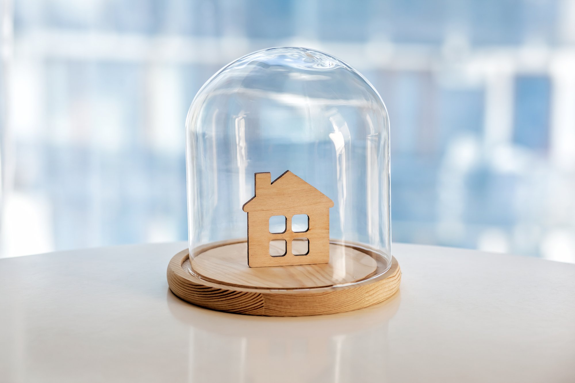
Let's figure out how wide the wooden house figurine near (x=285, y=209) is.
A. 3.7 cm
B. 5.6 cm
B

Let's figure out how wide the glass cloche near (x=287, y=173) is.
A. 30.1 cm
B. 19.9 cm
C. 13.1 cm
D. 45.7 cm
C

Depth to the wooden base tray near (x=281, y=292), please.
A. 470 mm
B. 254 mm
A

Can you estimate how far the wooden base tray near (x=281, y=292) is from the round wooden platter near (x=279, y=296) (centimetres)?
0.5 cm

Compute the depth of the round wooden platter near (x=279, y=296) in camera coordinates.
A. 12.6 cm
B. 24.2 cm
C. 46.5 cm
C

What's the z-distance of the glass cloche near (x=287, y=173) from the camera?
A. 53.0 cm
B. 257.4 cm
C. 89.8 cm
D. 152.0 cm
A

